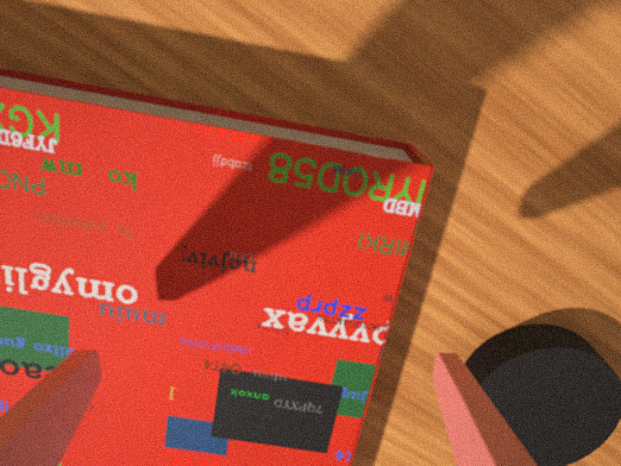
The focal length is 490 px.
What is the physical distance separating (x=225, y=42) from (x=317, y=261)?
64 mm

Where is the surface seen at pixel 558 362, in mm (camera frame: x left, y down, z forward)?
(-77, 40, 151)

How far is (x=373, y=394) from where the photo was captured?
0.17 meters

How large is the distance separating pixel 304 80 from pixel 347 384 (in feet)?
0.28

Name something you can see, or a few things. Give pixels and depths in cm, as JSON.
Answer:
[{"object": "cap", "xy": [549, 390], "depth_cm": 15.5}, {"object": "book", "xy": [198, 272], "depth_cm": 12.5}]

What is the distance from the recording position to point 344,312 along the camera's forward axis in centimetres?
12.9

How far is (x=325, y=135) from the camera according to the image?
139 millimetres

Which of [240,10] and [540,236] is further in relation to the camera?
[540,236]

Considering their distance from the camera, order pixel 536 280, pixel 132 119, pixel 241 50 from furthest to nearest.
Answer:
pixel 536 280, pixel 241 50, pixel 132 119

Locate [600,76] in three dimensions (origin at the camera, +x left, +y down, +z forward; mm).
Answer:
(-80, -43, 134)

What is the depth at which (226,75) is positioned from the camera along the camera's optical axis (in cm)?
13.5

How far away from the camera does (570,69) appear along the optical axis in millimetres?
133

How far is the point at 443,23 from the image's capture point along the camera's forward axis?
0.13m

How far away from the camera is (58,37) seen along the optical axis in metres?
0.13

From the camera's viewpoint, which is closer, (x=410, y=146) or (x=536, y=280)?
(x=410, y=146)

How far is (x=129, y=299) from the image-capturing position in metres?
0.13

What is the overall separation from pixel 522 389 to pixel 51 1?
0.18 meters

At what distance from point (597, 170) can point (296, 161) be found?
93 mm
